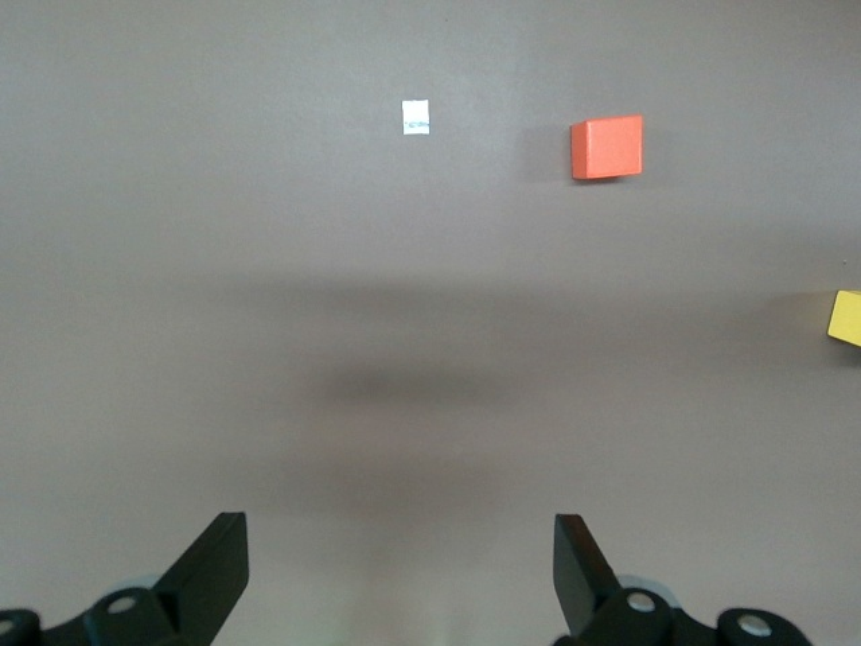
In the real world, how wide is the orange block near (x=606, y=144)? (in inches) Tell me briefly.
To grasp the orange block near (x=606, y=144), the gripper must open about 2.3 in.
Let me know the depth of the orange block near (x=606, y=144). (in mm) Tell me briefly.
In this image, the depth of the orange block near (x=606, y=144) is roughly 451 mm.
